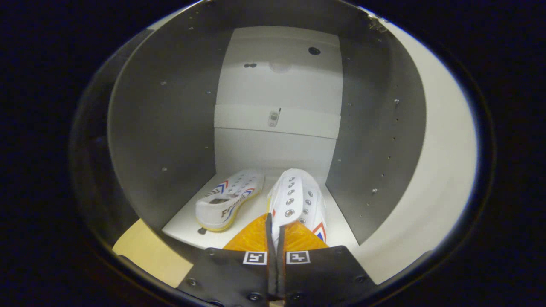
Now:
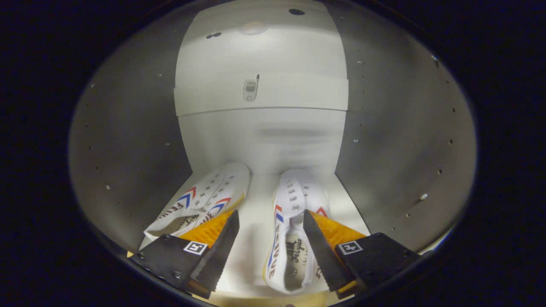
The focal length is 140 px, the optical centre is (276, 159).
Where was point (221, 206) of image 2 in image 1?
[249, 192]
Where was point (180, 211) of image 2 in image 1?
[217, 194]
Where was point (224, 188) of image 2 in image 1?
[249, 183]
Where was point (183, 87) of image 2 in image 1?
[223, 106]
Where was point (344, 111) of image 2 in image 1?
[335, 139]
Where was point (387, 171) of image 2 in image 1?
[356, 177]
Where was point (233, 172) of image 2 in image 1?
[253, 174]
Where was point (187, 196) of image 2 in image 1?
[221, 185]
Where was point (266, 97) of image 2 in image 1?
[284, 125]
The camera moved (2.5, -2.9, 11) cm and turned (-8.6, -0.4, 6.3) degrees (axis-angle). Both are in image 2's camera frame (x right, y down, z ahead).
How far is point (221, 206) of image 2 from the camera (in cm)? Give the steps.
Match in image 1: (249, 192)
Lens distortion: too large to triangulate
Depth ≈ 16.5 cm
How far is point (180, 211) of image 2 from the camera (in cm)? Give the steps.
Match in image 1: (217, 194)
Lens distortion: too large to triangulate
Depth ≈ 14.6 cm
